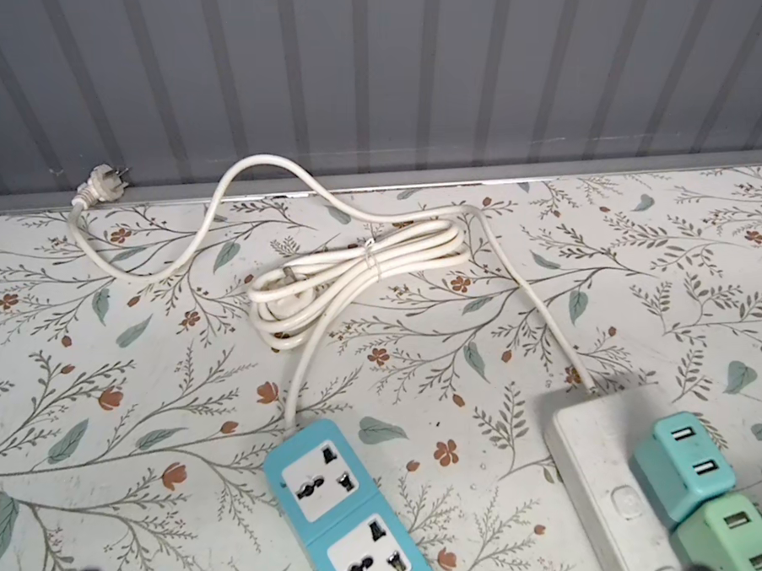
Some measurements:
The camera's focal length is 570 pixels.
> Starting from the middle of the photo, should the arm slide right or left to avoid the plug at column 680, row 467?
A) right
B) left
B
> If this photo were cropped to just its right half, would most of the plug survive the crop?
A) no
B) yes
B
